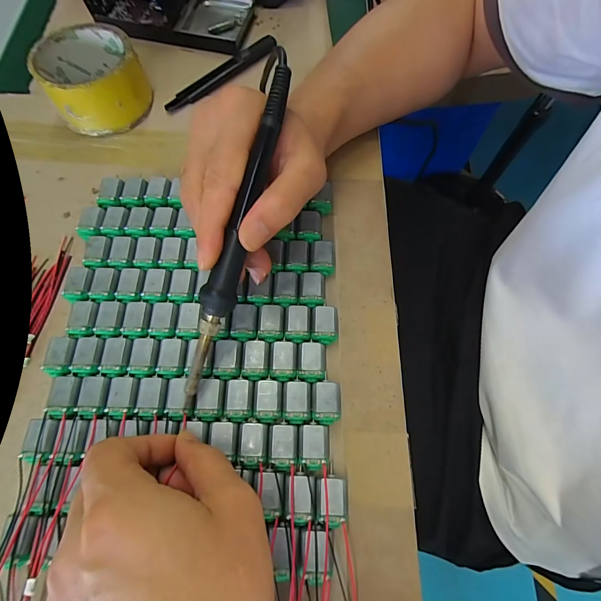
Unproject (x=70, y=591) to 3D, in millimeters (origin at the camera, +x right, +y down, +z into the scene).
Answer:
(-86, 108, 126)

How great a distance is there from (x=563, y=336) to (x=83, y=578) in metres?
0.32

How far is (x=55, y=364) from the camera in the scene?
231 millimetres

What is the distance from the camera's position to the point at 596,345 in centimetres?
24.0

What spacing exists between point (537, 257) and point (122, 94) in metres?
0.37

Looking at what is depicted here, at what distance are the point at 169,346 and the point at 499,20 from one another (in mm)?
366

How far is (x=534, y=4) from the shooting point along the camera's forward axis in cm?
24.4

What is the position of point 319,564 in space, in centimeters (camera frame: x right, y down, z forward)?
(1.1, 15.0, 19.3)

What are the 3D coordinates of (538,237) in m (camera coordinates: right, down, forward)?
(0.184, -0.048, 0.262)

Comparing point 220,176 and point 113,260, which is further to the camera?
point 113,260

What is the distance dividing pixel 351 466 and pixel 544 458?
16.4 centimetres

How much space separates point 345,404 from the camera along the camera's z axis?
23.8cm

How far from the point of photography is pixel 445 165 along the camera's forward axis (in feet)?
3.74

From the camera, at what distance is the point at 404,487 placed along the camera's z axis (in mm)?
220

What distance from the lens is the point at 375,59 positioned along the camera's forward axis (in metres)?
0.26

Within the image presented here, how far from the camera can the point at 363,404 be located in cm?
23.7

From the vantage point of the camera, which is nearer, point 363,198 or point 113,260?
point 113,260

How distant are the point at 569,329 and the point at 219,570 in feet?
0.91

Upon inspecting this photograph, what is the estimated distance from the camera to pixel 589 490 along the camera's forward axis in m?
0.24

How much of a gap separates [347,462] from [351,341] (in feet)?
0.27

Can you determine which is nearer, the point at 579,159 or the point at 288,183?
the point at 288,183

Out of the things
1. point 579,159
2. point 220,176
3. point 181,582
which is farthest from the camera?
point 579,159

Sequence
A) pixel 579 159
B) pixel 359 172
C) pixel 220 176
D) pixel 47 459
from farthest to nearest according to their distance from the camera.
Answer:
pixel 359 172
pixel 579 159
pixel 47 459
pixel 220 176
